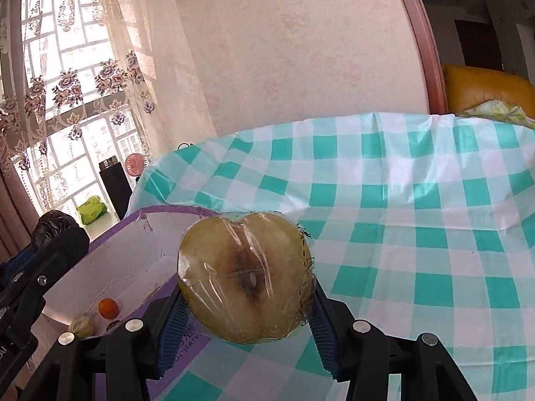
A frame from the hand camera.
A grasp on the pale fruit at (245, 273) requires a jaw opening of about 6 cm.
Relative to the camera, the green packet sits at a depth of 87 cm.
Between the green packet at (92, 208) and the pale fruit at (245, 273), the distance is 102 cm.
